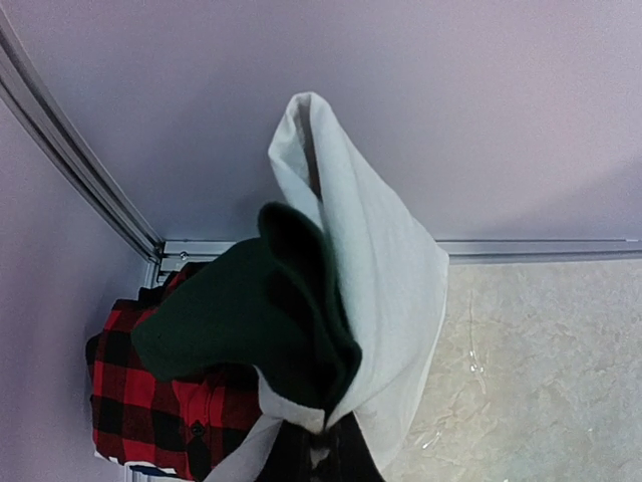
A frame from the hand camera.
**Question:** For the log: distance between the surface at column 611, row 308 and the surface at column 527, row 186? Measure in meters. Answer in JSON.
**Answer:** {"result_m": 0.311}

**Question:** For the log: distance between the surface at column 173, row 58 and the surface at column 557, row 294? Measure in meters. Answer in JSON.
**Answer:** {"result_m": 0.587}

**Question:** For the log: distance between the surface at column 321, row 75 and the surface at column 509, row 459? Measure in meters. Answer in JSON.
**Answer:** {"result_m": 0.503}

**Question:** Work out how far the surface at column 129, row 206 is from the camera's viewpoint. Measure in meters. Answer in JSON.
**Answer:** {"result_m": 0.412}

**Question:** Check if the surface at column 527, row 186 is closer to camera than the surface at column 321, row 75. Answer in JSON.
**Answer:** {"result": false}

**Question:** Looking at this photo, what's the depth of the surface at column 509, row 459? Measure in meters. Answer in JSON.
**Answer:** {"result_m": 0.340}

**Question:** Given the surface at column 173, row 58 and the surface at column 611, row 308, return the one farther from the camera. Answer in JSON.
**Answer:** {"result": "surface at column 611, row 308"}

